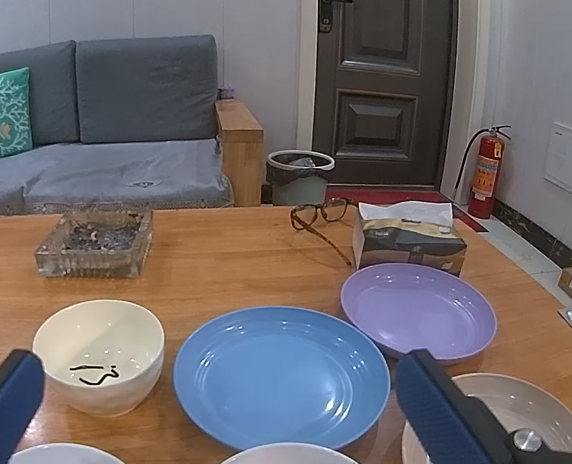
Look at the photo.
Input: From the surface at (x=72, y=282), how far is the surface at (x=149, y=183) in centimetres? Roughly is fine. Don't use digits.
Output: Seventy-seven centimetres
Input: Depth estimate for the surface at (x=185, y=126), please. Use centimetres. Roughly is fine. Don't use digits.
Output: One hundred sixty-seven centimetres
Input: Checking: how far is the surface at (x=309, y=9) from my camera right now in centimetres? Roughly is fine. Don't use digits.
Output: One hundred seventy centimetres
Input: i need the depth for the surface at (x=5, y=23)
Use centimetres. Roughly is fine. Don't use digits.
Output: One hundred forty centimetres
Input: What depth would a depth sensor at the camera report for the surface at (x=149, y=183) in centimetres? Roughly is fine. Don't use digits.
Output: One hundred twenty-three centimetres
